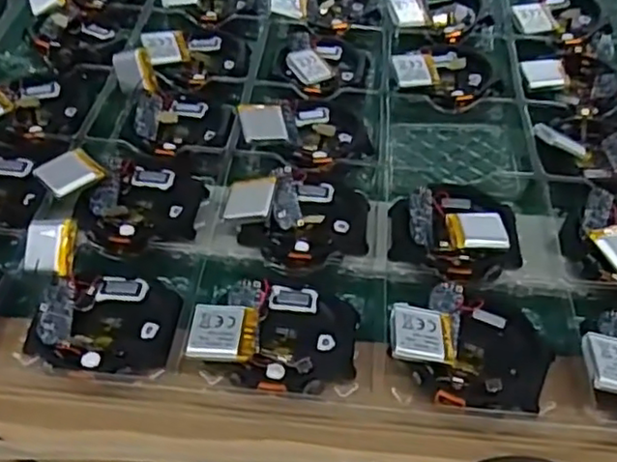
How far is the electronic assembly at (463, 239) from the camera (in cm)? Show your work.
Opposite edges: (387, 252), (521, 252)
True size ≈ 5.7 cm
Size in pixels = 521 - 387 = 134 px
Focal length ≈ 640 px
Depth = focal length · true size / size in pixels = 640 · 5.7 / 134 = 27.2 cm
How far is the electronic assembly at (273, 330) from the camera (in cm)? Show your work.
Opposite edges: (190, 326), (355, 343)
True size ≈ 6.1 cm
Size in pixels = √((355 - 190)² + (343 - 326)²) = 166 px
Depth = focal length · true size / size in pixels = 640 · 6.1 / 166 = 23.5 cm
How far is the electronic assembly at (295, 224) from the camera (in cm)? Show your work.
Opposite edges: (225, 207), (368, 246)
True size ≈ 6.4 cm
Size in pixels = √((368 - 225)² + (246 - 207)²) = 148 px
Depth = focal length · true size / size in pixels = 640 · 6.4 / 148 = 27.7 cm
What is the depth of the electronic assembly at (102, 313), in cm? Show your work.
Opposite edges: (33, 314), (174, 330)
True size ≈ 5.2 cm
Size in pixels = √((174 - 33)² + (330 - 314)²) = 142 px
Depth = focal length · true size / size in pixels = 640 · 5.2 / 142 = 23.4 cm
